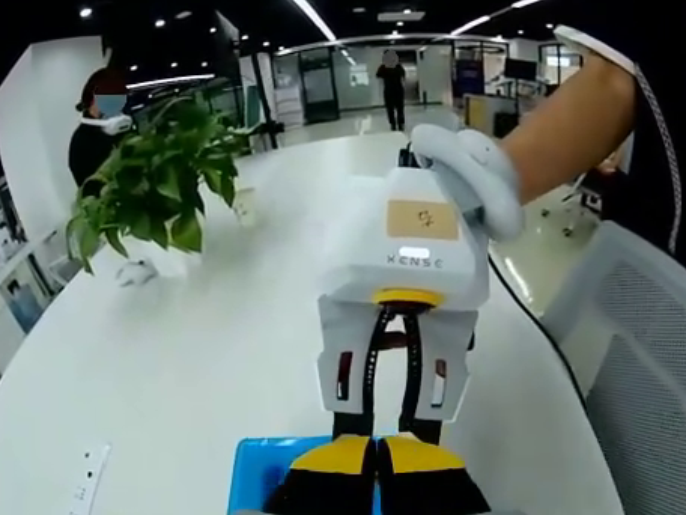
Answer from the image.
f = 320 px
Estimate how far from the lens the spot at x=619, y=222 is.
approx. 26.1 cm

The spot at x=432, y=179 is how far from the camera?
approx. 11.6 cm

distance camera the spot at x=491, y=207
approx. 11.0 cm

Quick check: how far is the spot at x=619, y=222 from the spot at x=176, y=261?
approx. 74.2 cm

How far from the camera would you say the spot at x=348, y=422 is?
approx. 15.6 cm

